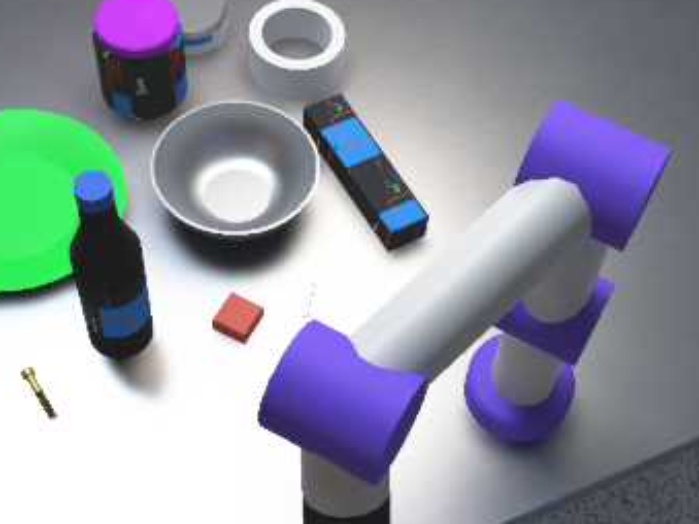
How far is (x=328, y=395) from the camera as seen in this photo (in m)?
0.764

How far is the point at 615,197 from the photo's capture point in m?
0.800

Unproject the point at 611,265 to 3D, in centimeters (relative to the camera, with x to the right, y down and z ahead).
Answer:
(26.8, 0.3, 126.0)

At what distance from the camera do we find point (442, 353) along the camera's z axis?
2.586 ft

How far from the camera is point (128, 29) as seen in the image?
4.096 feet

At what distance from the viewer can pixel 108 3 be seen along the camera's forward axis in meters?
1.266

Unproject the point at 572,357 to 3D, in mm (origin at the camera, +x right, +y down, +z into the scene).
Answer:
(181, 78, 1005)

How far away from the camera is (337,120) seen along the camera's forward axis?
4.248ft

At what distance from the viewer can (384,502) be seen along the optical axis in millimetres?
823

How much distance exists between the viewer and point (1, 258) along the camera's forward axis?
122.1cm

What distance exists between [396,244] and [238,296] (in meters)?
0.169

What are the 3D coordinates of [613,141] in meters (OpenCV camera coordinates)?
(0.173, -0.079, 0.809)

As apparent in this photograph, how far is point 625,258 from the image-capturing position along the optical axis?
49.80 inches
